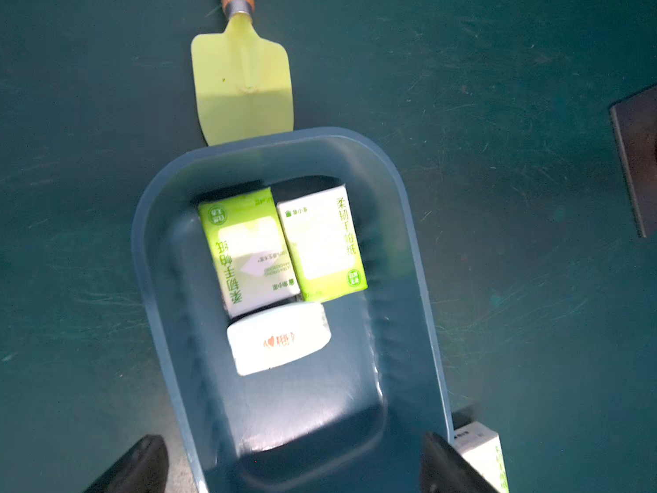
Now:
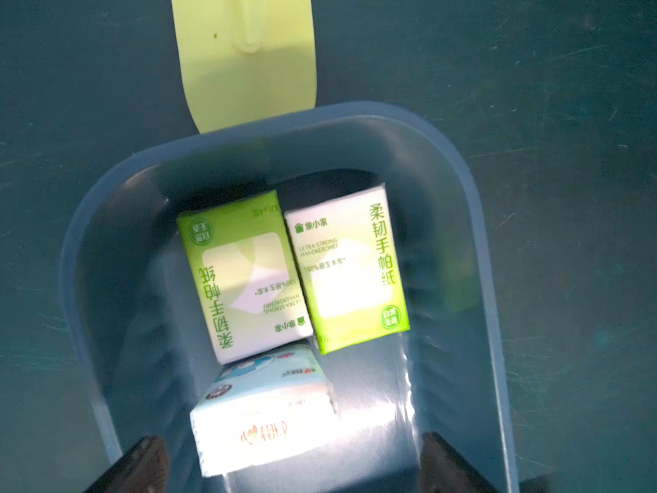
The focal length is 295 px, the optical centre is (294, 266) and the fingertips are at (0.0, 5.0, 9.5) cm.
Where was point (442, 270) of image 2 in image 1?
[386, 245]
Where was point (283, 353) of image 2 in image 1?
[279, 305]
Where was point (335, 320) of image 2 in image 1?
[315, 281]
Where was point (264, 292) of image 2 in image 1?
[264, 260]
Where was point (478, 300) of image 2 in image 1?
[412, 266]
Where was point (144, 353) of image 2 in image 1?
[172, 309]
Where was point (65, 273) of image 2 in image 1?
[138, 238]
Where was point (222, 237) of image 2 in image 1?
[233, 219]
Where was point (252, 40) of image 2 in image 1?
[250, 84]
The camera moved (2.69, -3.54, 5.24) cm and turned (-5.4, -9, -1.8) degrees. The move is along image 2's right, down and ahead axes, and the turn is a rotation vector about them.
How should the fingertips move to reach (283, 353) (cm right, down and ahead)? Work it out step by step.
In image 1: (279, 305)
Lens distortion: small
With the camera's turn undone = (279, 305) rotated by (5.4, 9, 1.8) degrees = (325, 277)
Shift in y = 277 - 353 = -76 px
Pixels from centre = 277 - 266 = 11 px
Depth = (focal length * move down - pixels from centre * move ahead) / shift = (295 * (-3.54) - 11 * 5.24) / (-76) = (-1044.3 - 57.64) / (-76) = -1101.94 / (-76) = 14.5 cm
Right of the camera ~ -0.5 cm
Down from the camera ~ 4.0 cm
Offset = (right, down, depth) - fingertips = (-0.5, 4.0, 14.5) - (0.0, 5.0, 9.5) = (-0.5, -1.0, 5.0) cm
Between the fingers? no
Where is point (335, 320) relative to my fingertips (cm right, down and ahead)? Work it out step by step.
In image 1: (315, 281)
Lens distortion: small
With the camera's turn undone = (315, 281) rotated by (5.4, 9, 1.8) degrees = (362, 255)
Shift in y = 255 - 320 = -65 px
Pixels from centre = 255 - 266 = -11 px
Depth = (focal length * move down - pixels from centre * move ahead) / shift = (295 * (-3.54) - (-11) * 5.24) / (-65) = (-1044.3 - (-57.64)) / (-65) = -986.66 / (-65) = 15.2 cm
Right of the camera ~ 2.1 cm
Down from the camera ~ 2.6 cm
Offset = (right, down, depth) - fingertips = (2.1, 2.6, 15.2) - (0.0, 5.0, 9.5) = (2.1, -2.4, 5.7) cm
Between the fingers? no
